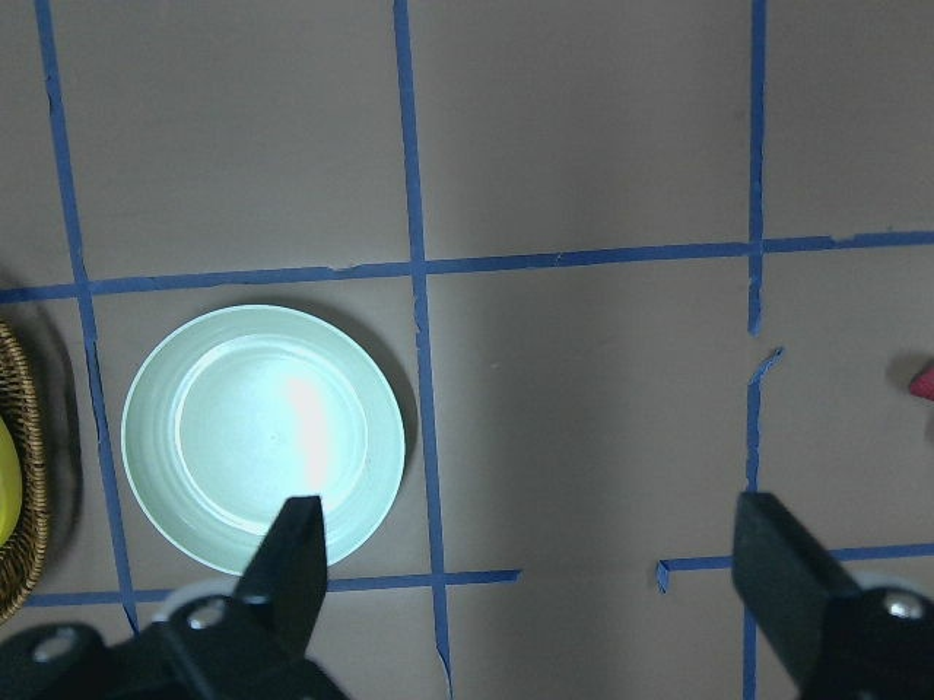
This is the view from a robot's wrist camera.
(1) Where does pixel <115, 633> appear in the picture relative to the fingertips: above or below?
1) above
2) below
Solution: 2
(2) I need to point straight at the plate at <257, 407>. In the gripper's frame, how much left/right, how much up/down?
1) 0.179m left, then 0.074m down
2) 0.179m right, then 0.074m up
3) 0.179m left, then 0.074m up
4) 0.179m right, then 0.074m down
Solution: 1
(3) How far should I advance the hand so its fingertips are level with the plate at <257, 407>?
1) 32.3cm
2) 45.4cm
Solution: 1
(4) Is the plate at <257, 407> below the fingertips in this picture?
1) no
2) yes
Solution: 1
